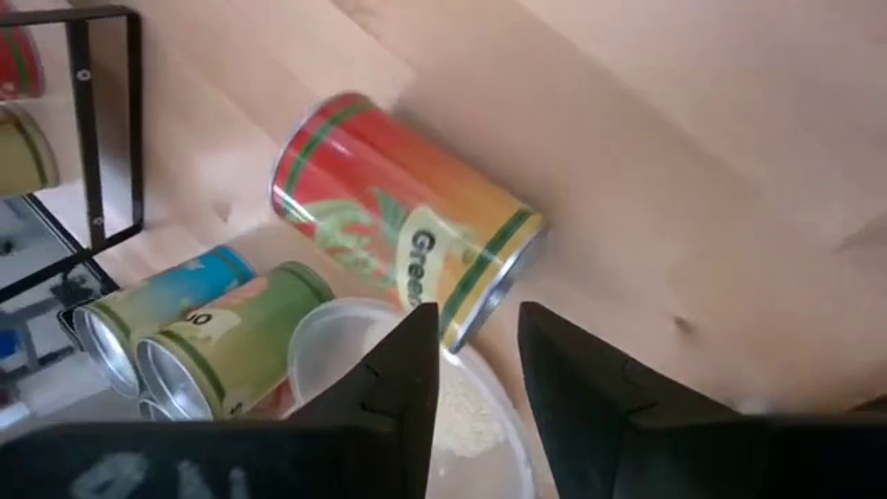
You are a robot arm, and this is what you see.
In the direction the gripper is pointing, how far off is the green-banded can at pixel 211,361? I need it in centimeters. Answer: 10.1
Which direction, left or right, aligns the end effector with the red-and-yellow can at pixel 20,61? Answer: left
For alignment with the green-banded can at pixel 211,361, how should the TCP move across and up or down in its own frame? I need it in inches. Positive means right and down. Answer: (-5.2, 3.2)
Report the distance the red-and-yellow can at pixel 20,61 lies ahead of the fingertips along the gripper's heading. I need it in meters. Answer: 0.204
